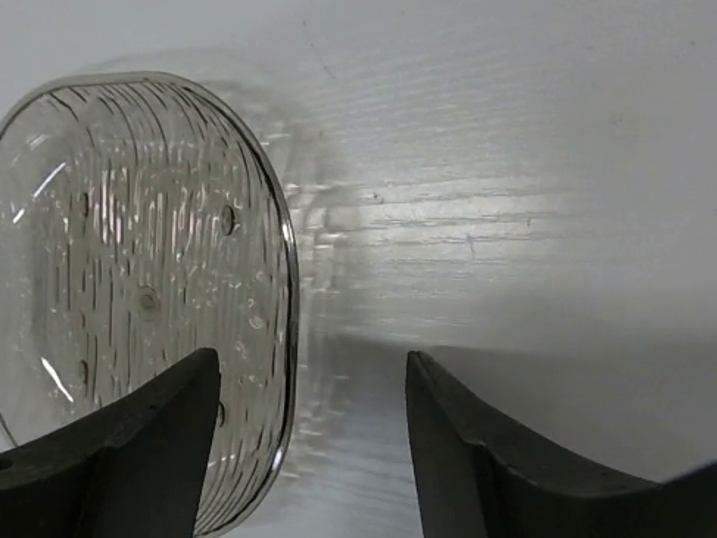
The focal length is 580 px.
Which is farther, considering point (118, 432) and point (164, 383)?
point (164, 383)

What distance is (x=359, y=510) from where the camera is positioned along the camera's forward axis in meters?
0.17

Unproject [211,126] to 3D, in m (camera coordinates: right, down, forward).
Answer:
(-0.045, -0.043, 0.175)

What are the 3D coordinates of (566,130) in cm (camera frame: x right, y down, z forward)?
(4.7, -3.1, 13.4)

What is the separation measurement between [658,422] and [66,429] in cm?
12.0

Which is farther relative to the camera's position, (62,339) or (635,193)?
(62,339)

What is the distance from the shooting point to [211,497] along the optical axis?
0.19 metres

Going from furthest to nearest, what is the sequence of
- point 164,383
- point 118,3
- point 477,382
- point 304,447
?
point 118,3 > point 304,447 > point 477,382 > point 164,383

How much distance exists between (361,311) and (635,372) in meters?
0.07

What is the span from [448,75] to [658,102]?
0.155 ft

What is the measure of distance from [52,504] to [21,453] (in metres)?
0.02

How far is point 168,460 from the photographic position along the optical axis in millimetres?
101

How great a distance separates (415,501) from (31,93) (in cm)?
20.0

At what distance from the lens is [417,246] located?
0.15m

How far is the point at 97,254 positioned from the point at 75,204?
2.1cm

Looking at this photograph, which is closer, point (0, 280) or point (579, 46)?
point (579, 46)

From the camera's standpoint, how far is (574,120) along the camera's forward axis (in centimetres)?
13.3

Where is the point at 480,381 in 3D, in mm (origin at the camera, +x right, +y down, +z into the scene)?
(30, 28, 143)

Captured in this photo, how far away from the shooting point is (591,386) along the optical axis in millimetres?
132

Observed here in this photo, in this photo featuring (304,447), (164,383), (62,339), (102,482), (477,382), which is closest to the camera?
(102,482)

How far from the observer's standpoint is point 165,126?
0.603ft

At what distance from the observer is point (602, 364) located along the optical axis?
131 millimetres

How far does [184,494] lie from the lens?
11.3cm
